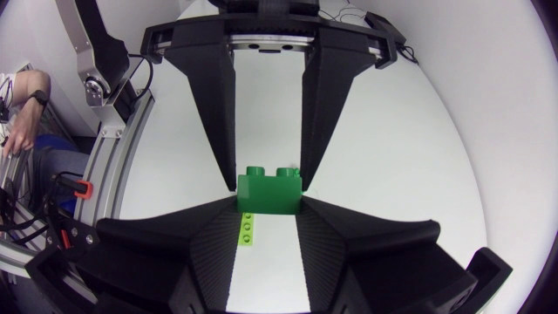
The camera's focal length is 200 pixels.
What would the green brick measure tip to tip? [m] 0.033 meters
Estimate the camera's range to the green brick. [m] 0.095 meters
